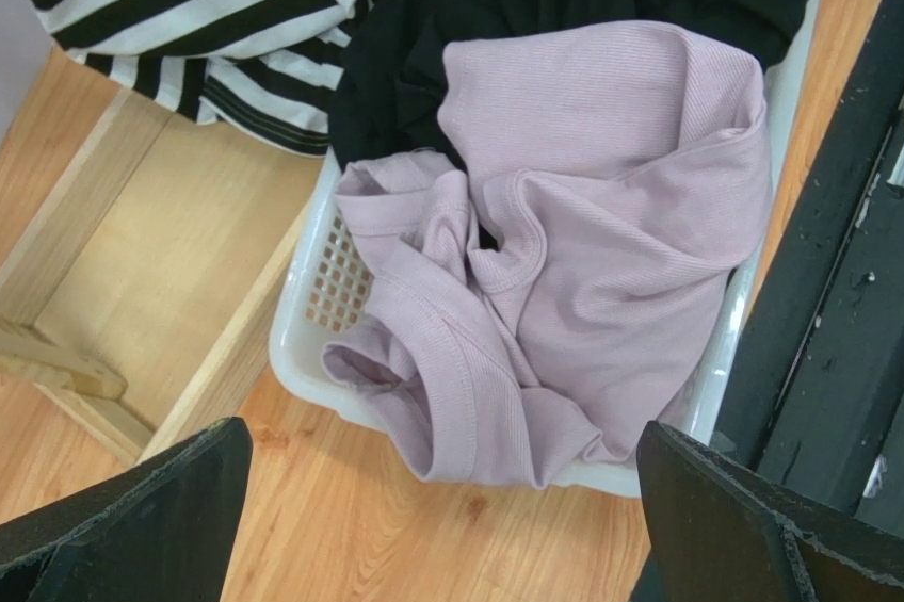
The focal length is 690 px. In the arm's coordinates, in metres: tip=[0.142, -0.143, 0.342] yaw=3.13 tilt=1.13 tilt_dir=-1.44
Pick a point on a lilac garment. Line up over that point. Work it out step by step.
Lilac garment: pixel (588, 234)
Going straight down, the gripper lands at: (568, 486)
Offset right in the picture ≈ 0.019 m
Offset up in the picture ≈ 0.121 m
Picture right, in the arm's axes = (cos(yaw), sin(yaw)) = (cos(3.13), sin(3.13)) = (-1.000, 0.012)
Picture up, in the arm's axes = (-sin(yaw), cos(yaw)) = (-0.012, -1.000)
Move = offset right × picture right + offset up × picture up = 0.019 × (-1.000, 0.012) + 0.121 × (-0.012, -1.000) = (-0.020, -0.121) m
New position = tip + move = (0.142, -0.143) + (-0.020, -0.121) = (0.122, -0.264) m
Length of the move = √((-0.020)² + (-0.121)²) = 0.123 m
Lined up before moving (within 0.02 m)? 0.123 ≥ 0.02, so no
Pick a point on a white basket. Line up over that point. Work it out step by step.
White basket: pixel (317, 298)
Going straight down, the gripper lands at: (568, 486)
Offset right in the picture ≈ -0.160 m
Offset up in the picture ≈ 0.121 m
Picture right, in the arm's axes = (cos(yaw), sin(yaw)) = (cos(3.13), sin(3.13)) = (-1.000, 0.012)
Picture up, in the arm's axes = (-sin(yaw), cos(yaw)) = (-0.012, -1.000)
Move = offset right × picture right + offset up × picture up = -0.160 × (-1.000, 0.012) + 0.121 × (-0.012, -1.000) = (0.159, -0.123) m
New position = tip + move = (0.142, -0.143) + (0.159, -0.123) = (0.301, -0.266) m
Length of the move = √(0.159² + (-0.123)²) = 0.201 m
Lined up before moving (within 0.02 m)? 0.201 ≥ 0.02, so no
